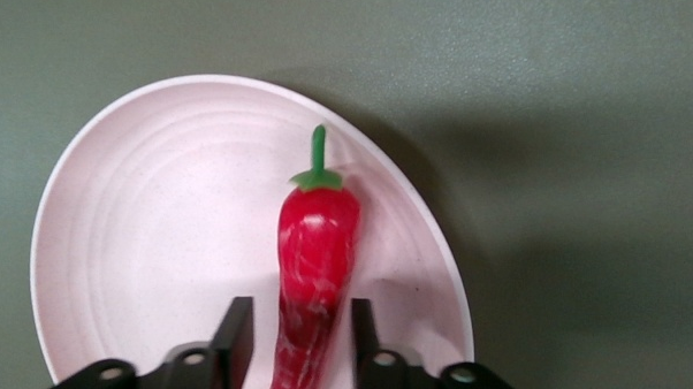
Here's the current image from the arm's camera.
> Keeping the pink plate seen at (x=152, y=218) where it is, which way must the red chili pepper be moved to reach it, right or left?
Left
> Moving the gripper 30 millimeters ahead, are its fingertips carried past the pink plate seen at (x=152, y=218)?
Nope
